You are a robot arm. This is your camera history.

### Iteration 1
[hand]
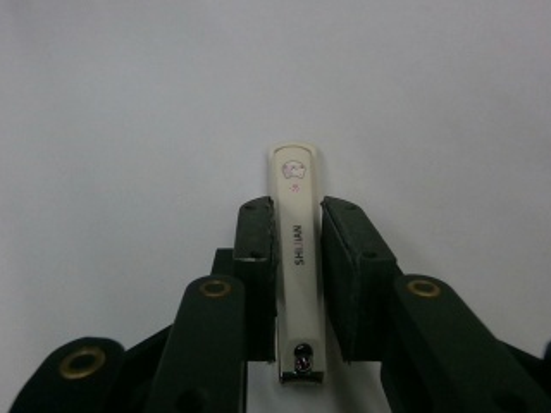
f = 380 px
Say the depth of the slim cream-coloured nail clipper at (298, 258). about 9.0cm
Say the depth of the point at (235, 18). about 15.0cm
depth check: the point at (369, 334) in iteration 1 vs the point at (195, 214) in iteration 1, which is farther the point at (195, 214) in iteration 1
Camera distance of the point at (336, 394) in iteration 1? about 8.3cm

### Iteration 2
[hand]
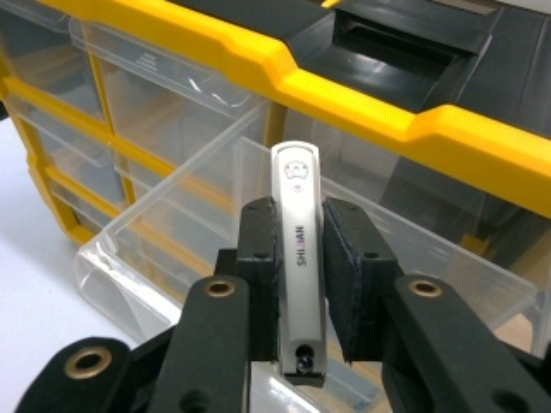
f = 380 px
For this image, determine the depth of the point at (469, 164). about 12.5cm
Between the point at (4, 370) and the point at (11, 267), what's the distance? about 12.1cm
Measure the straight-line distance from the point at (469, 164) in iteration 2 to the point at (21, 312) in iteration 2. about 43.5cm
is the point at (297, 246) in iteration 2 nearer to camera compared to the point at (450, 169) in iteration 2 yes
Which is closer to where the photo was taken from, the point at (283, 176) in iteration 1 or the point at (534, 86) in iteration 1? the point at (283, 176) in iteration 1
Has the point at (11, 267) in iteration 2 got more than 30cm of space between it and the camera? yes
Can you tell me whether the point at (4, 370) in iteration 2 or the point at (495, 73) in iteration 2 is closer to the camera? the point at (495, 73) in iteration 2
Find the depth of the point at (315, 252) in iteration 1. about 9.1cm
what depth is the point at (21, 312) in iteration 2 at about 38.1cm
